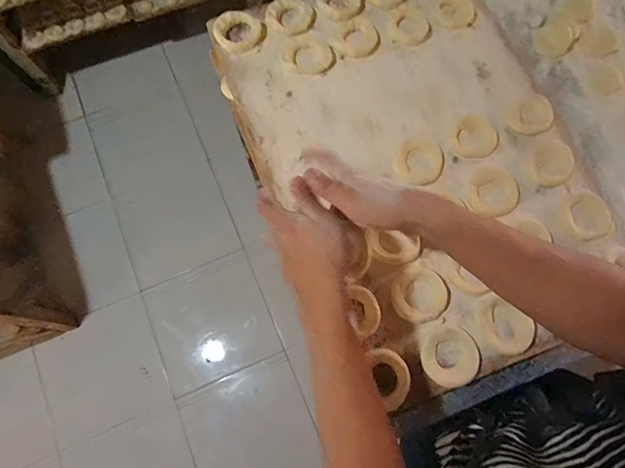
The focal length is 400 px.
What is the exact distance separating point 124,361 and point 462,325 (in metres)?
1.27

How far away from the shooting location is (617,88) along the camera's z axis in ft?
1.99

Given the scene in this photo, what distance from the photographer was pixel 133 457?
4.653 feet

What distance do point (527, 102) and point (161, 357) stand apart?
1347mm

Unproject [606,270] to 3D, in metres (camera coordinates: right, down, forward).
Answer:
(0.277, 0.035, 0.370)

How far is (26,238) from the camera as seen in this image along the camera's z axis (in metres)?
1.53

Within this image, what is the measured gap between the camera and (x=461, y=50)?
604 millimetres

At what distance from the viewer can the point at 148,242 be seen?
1.80 m

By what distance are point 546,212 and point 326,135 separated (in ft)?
1.02

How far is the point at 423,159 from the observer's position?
54.4 cm

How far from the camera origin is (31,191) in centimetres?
155.2

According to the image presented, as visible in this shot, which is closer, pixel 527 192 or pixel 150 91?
pixel 527 192

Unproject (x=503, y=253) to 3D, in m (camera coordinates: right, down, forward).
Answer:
(0.178, 0.019, 0.367)

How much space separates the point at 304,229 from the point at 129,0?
152.1 centimetres

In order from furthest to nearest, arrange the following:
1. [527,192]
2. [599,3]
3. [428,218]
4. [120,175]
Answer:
1. [120,175]
2. [599,3]
3. [527,192]
4. [428,218]

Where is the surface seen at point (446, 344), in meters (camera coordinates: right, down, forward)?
(0.161, 0.133, 0.472)

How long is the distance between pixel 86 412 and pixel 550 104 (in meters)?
1.62

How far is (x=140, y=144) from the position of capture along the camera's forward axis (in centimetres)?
179.6

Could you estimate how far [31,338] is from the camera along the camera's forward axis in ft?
4.49

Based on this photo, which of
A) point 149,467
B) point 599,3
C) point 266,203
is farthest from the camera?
point 149,467

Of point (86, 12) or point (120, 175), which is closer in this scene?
point (86, 12)

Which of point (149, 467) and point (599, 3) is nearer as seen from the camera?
point (599, 3)

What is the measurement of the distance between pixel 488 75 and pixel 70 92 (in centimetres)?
169.0
